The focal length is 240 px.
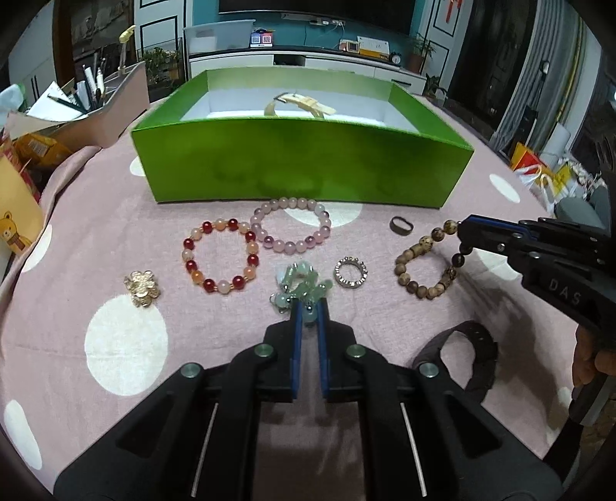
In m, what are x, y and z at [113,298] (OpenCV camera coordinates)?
(-0.137, 0.039, 0.121)

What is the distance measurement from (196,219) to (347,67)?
1942mm

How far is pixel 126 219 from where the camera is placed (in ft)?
0.538

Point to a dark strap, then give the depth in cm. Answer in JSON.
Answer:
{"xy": [468, 354], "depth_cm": 12.5}

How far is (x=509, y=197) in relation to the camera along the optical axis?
10.59 inches

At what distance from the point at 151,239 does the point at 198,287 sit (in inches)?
2.50

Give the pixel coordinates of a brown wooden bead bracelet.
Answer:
(424,270)

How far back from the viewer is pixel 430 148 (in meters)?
0.156

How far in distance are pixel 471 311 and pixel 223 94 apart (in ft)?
1.273

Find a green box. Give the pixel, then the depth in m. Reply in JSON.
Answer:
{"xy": [299, 165], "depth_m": 0.167}

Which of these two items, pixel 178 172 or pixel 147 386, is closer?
pixel 147 386

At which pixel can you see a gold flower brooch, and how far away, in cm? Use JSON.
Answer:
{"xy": [141, 288], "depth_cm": 11.9}

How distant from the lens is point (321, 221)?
0.181 m

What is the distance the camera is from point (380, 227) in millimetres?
189

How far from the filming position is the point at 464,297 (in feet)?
0.506

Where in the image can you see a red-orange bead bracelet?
(220, 257)

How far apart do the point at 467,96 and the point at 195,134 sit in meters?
3.255

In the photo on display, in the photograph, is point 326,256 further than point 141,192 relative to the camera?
No

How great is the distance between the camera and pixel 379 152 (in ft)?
0.525

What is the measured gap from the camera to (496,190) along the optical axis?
0.893 feet

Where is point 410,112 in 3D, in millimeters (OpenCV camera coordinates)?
(132, -169, 250)

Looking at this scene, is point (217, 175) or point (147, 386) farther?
point (217, 175)

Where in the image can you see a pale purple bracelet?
(292, 223)
